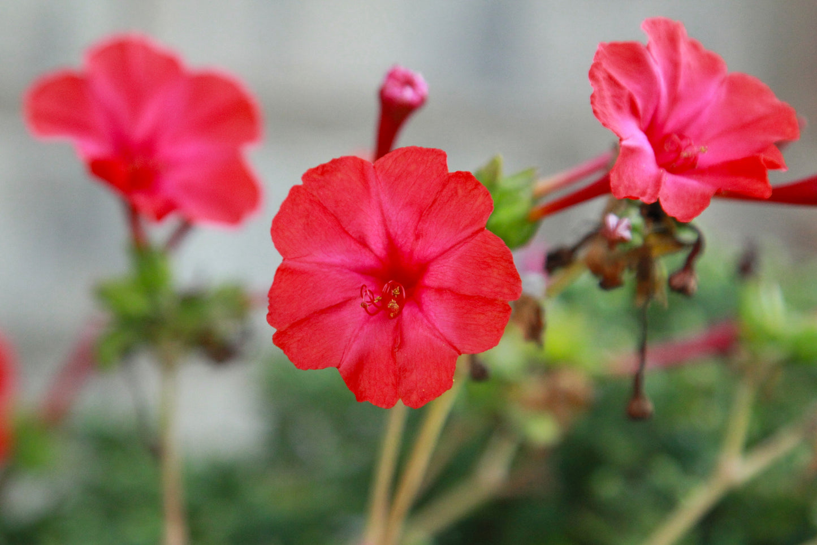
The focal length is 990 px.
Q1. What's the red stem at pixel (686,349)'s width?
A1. 0.3 cm

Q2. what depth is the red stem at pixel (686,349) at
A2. 14.4 cm

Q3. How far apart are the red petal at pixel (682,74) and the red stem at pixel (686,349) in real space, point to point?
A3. 6.0 cm

